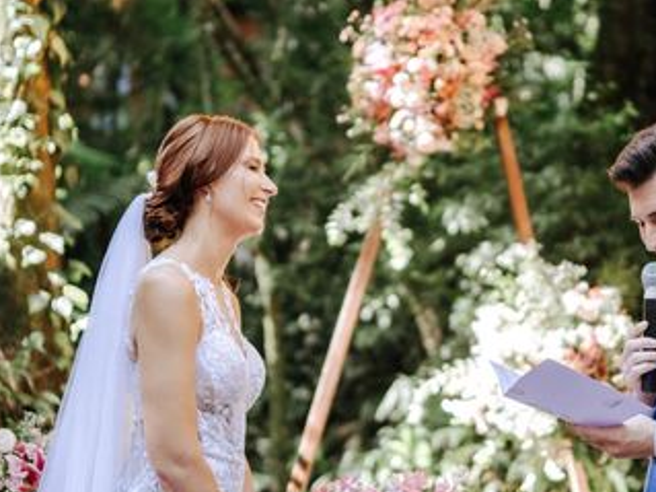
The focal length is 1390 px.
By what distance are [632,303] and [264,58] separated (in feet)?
12.4

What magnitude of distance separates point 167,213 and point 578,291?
312cm

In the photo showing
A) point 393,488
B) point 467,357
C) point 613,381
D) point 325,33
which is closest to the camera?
point 393,488

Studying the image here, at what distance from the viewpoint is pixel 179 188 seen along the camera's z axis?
116 inches

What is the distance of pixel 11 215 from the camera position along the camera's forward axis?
18.9ft

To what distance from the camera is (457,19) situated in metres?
6.11

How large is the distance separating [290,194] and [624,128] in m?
2.32

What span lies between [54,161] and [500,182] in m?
3.13

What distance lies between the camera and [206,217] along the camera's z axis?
9.63 feet

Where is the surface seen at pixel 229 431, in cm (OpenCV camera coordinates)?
(-21, 39, 290)

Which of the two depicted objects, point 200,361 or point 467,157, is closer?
point 200,361

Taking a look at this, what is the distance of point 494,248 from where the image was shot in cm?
701

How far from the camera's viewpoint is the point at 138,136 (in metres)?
10.5

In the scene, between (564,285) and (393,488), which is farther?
(564,285)

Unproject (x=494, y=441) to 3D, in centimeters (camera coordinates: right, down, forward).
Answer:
(81, 95, 673)

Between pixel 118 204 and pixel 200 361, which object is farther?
pixel 118 204

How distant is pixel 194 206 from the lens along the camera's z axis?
2.95 m

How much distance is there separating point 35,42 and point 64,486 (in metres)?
3.24

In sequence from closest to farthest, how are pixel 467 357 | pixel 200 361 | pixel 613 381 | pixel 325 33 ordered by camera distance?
pixel 200 361 < pixel 613 381 < pixel 467 357 < pixel 325 33

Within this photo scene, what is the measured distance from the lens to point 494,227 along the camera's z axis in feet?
27.8

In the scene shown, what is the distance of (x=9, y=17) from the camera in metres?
5.85

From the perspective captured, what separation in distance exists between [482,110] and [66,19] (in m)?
4.86

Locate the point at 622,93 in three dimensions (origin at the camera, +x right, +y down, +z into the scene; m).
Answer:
(1.82, -0.94, 8.53)
